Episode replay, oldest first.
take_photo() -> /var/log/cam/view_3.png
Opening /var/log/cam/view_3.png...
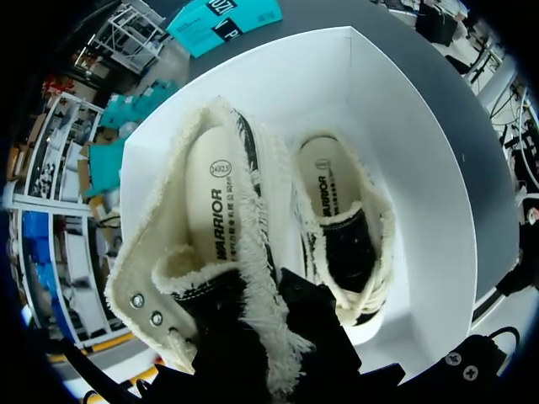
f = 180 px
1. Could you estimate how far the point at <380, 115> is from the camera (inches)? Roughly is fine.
approximately 6 inches
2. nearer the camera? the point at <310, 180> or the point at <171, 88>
the point at <310, 180>
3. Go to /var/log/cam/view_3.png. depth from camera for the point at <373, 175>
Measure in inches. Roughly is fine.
approximately 8 inches
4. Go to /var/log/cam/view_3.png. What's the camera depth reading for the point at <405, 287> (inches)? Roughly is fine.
approximately 7 inches
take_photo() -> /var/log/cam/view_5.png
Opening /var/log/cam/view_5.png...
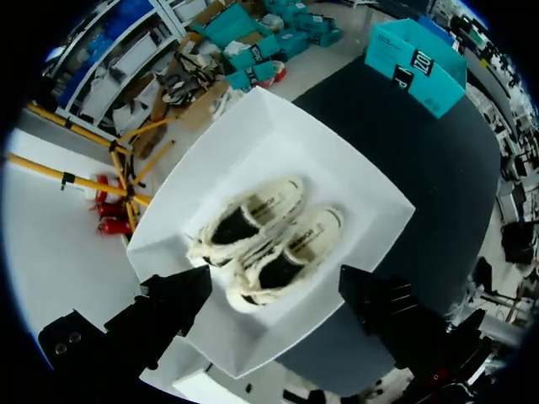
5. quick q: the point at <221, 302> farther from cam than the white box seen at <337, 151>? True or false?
true
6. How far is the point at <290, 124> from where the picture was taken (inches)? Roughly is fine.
approximately 11 inches
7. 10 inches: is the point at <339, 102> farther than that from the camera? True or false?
true
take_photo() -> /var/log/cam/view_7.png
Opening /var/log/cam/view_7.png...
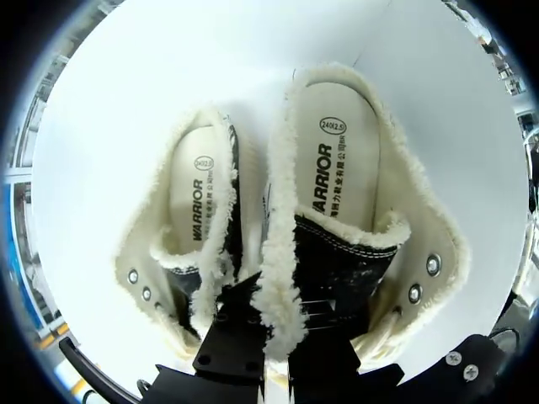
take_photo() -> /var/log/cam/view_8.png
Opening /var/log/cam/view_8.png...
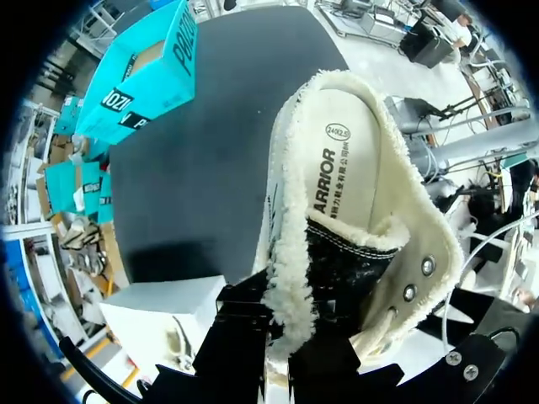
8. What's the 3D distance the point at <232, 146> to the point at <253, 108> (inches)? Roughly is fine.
approximately 4 inches
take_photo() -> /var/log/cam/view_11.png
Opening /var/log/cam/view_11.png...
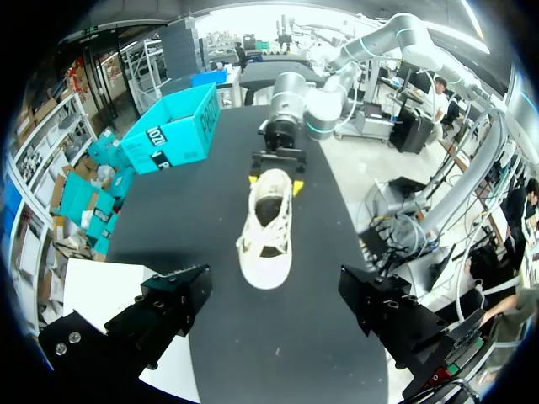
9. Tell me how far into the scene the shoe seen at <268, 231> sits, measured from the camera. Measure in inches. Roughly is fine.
approximately 12 inches
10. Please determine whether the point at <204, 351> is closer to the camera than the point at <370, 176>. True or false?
true
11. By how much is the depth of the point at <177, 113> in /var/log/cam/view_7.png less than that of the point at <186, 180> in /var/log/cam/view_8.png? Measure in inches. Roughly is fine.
7 inches
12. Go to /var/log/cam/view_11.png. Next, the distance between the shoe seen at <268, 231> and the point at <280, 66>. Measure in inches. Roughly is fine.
approximately 81 inches
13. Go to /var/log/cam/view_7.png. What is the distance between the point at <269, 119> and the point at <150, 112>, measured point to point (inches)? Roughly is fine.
approximately 6 inches
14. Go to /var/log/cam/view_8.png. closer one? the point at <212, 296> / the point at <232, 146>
the point at <212, 296>
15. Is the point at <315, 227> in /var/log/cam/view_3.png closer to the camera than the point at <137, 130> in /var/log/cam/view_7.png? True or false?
true
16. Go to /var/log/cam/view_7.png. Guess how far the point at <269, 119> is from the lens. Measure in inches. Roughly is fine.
approximately 6 inches
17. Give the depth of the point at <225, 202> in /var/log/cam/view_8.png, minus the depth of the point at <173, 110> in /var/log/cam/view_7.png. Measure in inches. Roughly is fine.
7 inches
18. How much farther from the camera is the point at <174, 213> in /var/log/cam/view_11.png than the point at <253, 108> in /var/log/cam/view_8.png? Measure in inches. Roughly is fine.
3 inches
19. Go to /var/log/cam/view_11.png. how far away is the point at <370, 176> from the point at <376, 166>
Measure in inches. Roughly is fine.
approximately 8 inches
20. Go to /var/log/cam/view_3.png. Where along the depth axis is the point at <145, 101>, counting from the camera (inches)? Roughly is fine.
approximately 50 inches
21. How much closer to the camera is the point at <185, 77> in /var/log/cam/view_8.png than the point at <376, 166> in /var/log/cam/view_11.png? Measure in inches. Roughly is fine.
55 inches
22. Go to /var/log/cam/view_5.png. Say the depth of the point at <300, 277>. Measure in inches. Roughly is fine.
approximately 9 inches
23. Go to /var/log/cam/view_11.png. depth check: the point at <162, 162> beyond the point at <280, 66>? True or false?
false
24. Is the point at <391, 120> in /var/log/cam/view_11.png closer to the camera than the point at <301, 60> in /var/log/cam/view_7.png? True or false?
false
